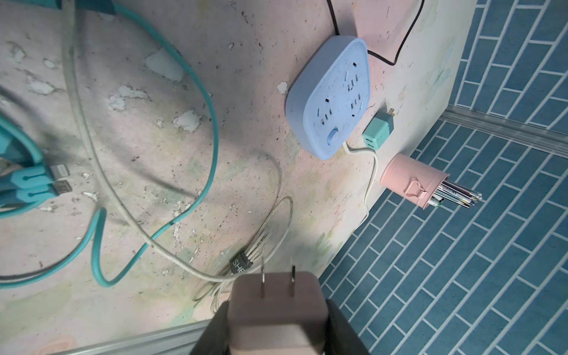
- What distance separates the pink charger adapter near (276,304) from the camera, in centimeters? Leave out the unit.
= 7.8
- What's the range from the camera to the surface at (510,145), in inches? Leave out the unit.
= 21.7
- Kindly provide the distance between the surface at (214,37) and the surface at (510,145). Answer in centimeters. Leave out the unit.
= 80.4
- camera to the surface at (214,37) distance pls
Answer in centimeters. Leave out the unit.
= 13.4
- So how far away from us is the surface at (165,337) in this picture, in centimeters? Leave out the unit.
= 27.0
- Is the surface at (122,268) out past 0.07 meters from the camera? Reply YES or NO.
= YES
